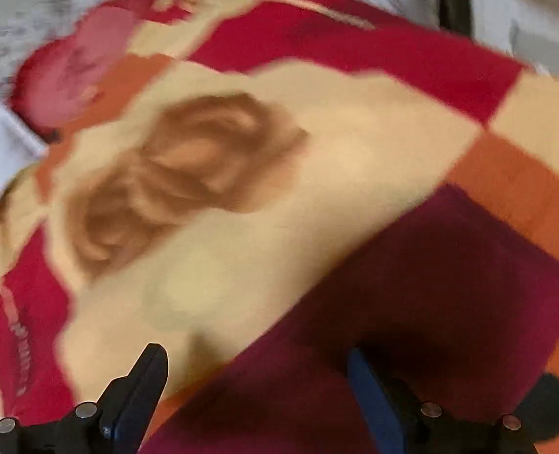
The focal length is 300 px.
Question: Give the depth of the surface at (86, 80) relative to the camera.
a) 456 mm
b) 293 mm
Answer: a)

Question: Which one is more in the foreground, the surface at (103, 254) or the surface at (279, 130)?
a) the surface at (103, 254)
b) the surface at (279, 130)
Answer: b)

Question: If you measured straight from the surface at (232, 246) to the surface at (103, 254) with a ruler, what would you get?
a) 71 mm
b) 22 mm
c) 39 mm
d) 128 mm
Answer: d)

Question: In this image, is the surface at (480, 185) over 200 mm away from the camera?
a) Yes
b) No
Answer: b)

